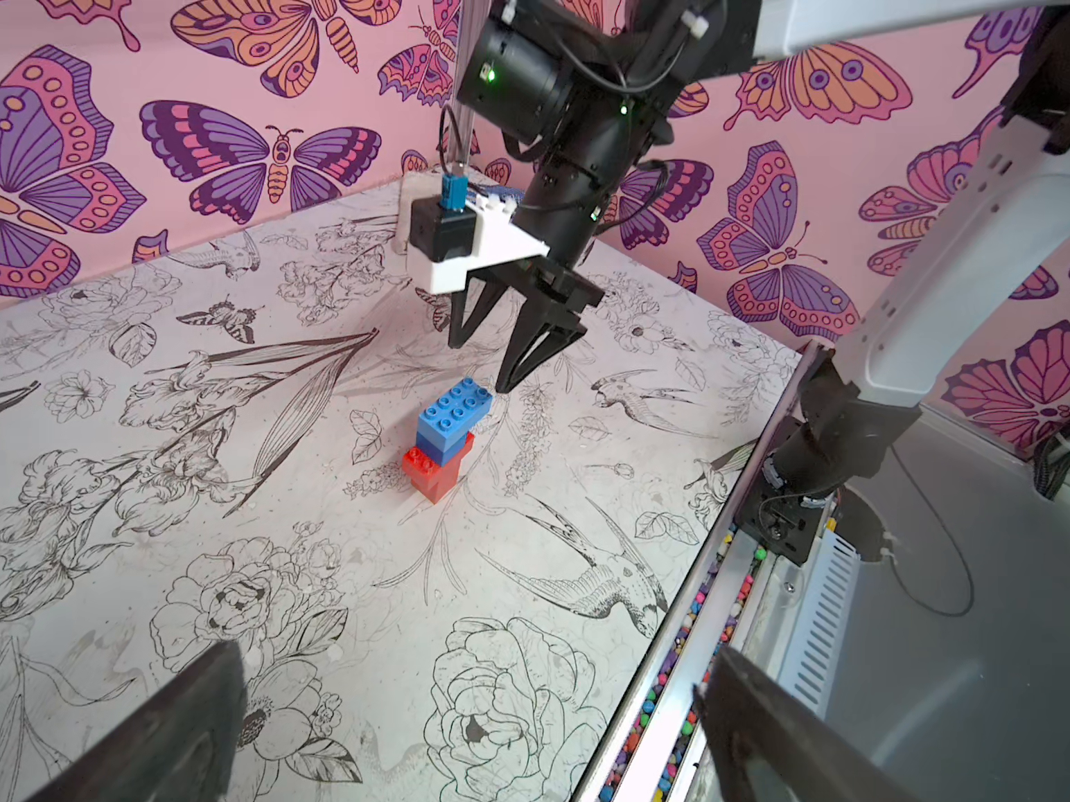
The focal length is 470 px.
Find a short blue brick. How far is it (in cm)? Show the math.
Position in the image: (453, 413)
Edge pixels: (429, 443), (478, 386)
Span in the image = √((478 − 429)² + (443 − 386)²) = 75 px
Physical span ≈ 6.5 cm
Distance from the camera = focal length × physical span / span in the image = 470 × 6.5 / 75 = 40.7 cm
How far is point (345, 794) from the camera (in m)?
0.299
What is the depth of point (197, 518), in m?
0.397
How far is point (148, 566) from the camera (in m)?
0.367
